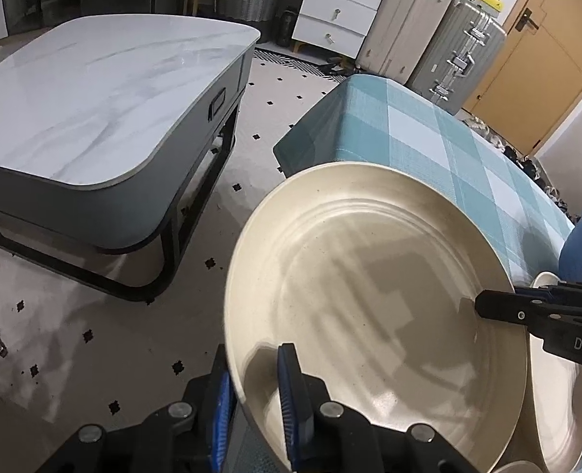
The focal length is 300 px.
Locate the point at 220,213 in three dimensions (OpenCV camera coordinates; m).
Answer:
(-0.162, -0.055, 0.677)

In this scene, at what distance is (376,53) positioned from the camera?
126.0 cm

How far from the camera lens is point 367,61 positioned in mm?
1307

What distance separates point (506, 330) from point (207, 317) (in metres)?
0.503

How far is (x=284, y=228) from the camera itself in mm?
149

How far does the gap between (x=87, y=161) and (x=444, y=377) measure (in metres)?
0.359

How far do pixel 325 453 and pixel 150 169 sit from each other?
12.33 inches

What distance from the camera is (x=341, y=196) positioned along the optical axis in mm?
169

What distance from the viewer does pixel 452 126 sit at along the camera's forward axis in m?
0.346

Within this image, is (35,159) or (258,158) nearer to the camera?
(35,159)

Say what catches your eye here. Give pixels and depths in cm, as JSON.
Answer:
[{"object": "big plate", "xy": [376, 312], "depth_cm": 15.0}]

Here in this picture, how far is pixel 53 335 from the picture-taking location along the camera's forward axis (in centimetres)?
41.6

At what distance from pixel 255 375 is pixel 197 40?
1.940ft

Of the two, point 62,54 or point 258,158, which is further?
point 258,158

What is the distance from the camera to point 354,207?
0.172 meters

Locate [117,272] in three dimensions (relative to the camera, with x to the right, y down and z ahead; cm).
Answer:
(-34.5, 6.5, 52.2)

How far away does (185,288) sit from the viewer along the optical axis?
55.6cm
